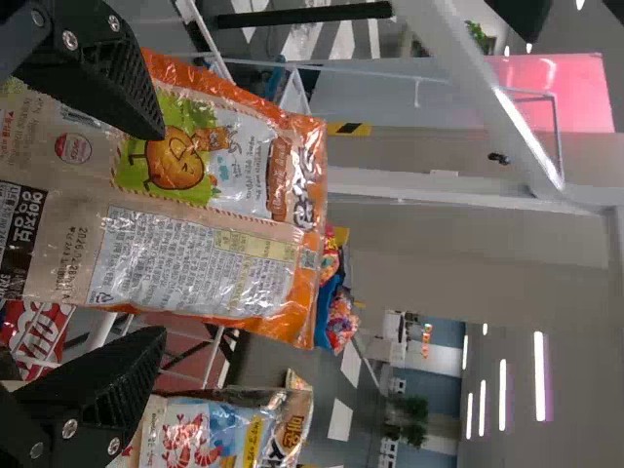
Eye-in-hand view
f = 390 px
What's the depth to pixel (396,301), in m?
Pixel (396,301) sits about 2.050 m away.
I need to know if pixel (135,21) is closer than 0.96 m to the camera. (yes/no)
No
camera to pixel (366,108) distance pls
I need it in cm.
I'd say 201.3 cm.
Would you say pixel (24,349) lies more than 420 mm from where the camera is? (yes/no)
No
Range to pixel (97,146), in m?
Depth: 0.179 m.
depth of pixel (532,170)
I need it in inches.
Maybe 9.2 in.
